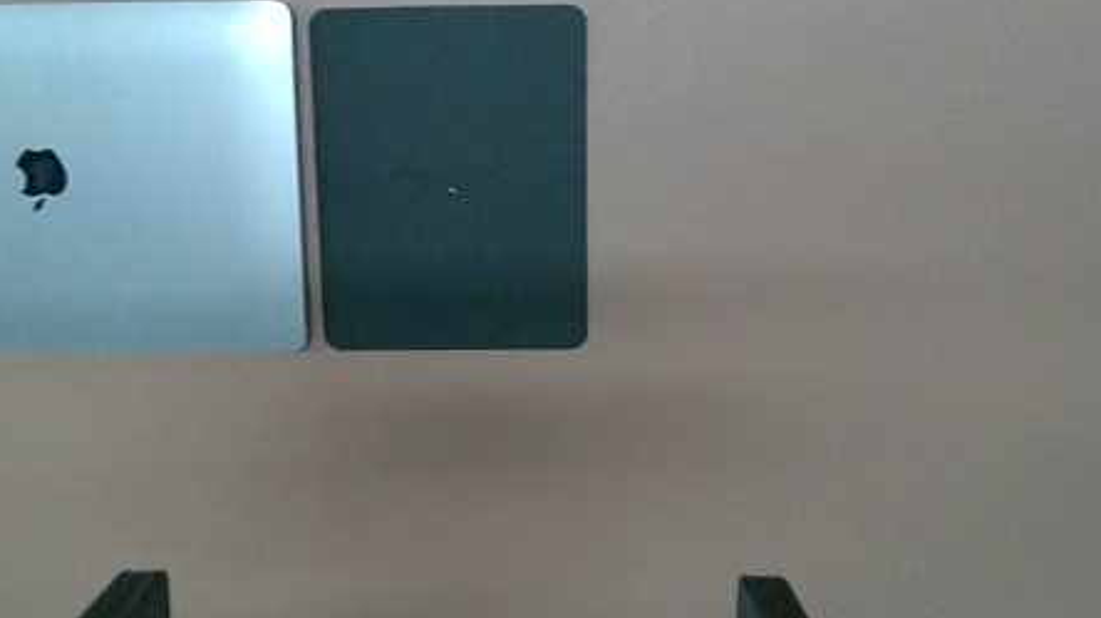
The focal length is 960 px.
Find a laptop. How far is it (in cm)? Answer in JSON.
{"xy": [30, 174], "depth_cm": 57.5}
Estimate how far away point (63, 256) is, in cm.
58.4
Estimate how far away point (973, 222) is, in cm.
57.9
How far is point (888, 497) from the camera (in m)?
0.611
